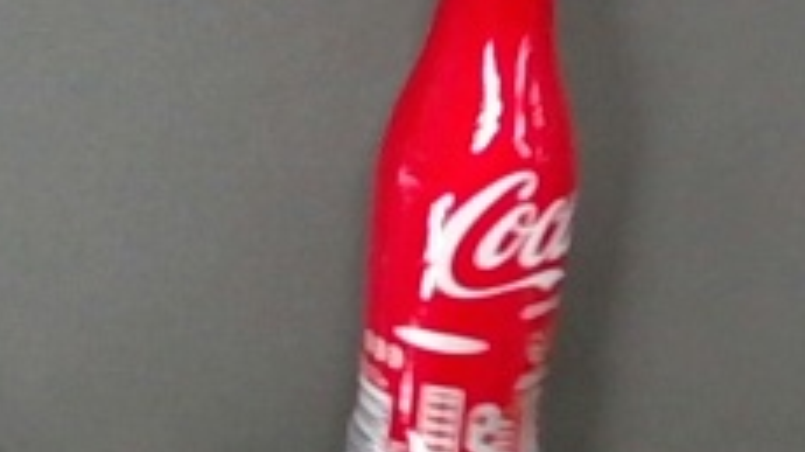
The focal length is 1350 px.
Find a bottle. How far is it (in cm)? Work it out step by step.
Pixel: (477, 152)
Edge pixels: (374, 213), (568, 237)
Apparent size = √((568 − 374)² + (237 − 213)²) = 195 px
Physical size ≈ 5.0 cm
Distance from the camera = focal length × physical size / apparent size = 1350 × 5.0 / 195 = 34.6 cm
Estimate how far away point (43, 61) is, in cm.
38.4
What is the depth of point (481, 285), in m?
0.337
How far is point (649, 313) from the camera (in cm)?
40.4
